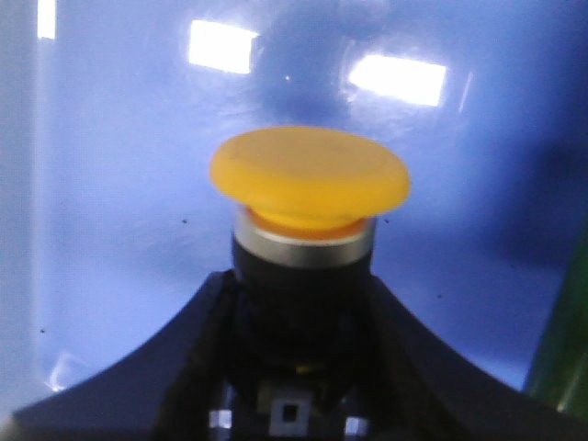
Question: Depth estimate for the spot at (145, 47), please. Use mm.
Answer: 158 mm.

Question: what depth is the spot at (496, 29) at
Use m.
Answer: 0.149 m.

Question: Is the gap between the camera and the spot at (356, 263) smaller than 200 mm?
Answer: Yes.

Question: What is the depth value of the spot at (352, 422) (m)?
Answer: 0.107 m.

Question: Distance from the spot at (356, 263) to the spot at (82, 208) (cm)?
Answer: 12.3 cm.

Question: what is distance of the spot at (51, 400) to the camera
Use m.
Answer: 0.065 m.

